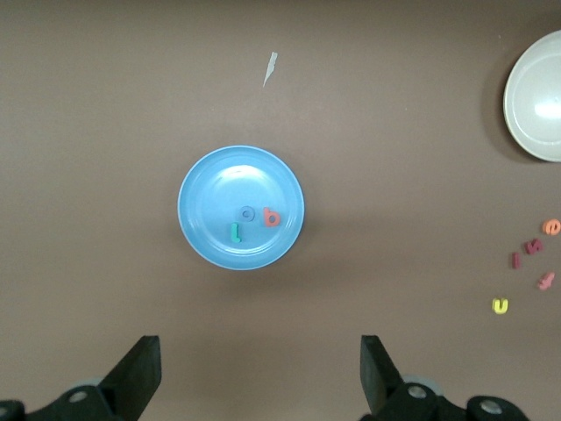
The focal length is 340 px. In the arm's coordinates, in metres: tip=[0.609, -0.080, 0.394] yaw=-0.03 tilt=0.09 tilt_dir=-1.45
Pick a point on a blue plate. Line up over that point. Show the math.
Blue plate: at (240, 202)
Where the gripper would land: (273, 210)
Gap right in the picture ≈ -0.053 m
Gap up in the picture ≈ 0.014 m
Picture right, in the arm's axes = (cos(yaw), sin(yaw)) = (cos(-0.03), sin(-0.03)) = (1.000, -0.030)
Picture up, in the arm's axes = (-sin(yaw), cos(yaw)) = (0.030, 1.000)
Move = gap right × picture right + gap up × picture up = -0.053 × (1.000, -0.030) + 0.014 × (0.030, 1.000) = (-0.053, 0.016) m
New position = tip + move = (0.609, -0.080) + (-0.053, 0.016) = (0.556, -0.064) m
Length of the move = √((-0.053)² + 0.016²) = 0.055 m
Lined up already (within 0.02 m)? 0.055 ≥ 0.02, so no
